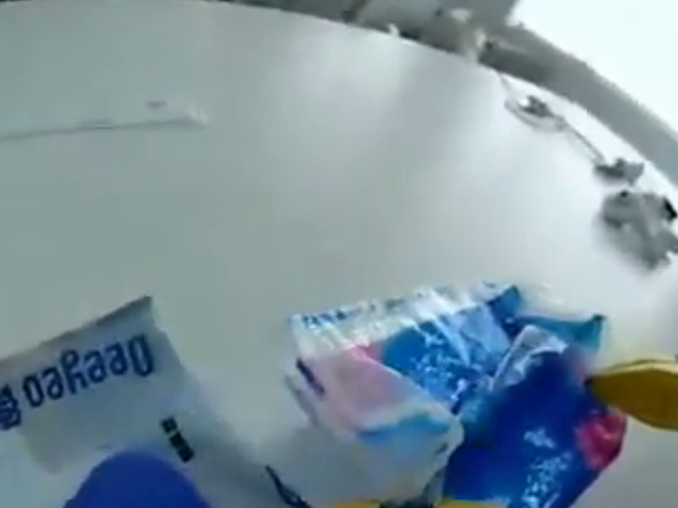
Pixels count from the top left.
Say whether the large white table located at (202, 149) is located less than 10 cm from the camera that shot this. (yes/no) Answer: no
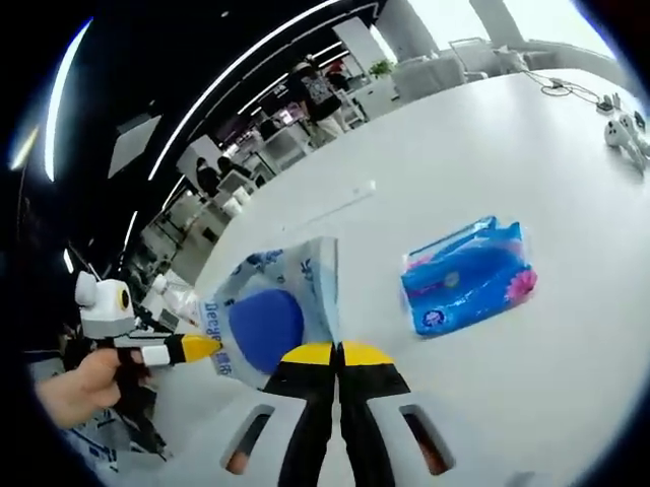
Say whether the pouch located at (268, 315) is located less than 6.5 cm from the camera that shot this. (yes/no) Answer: no
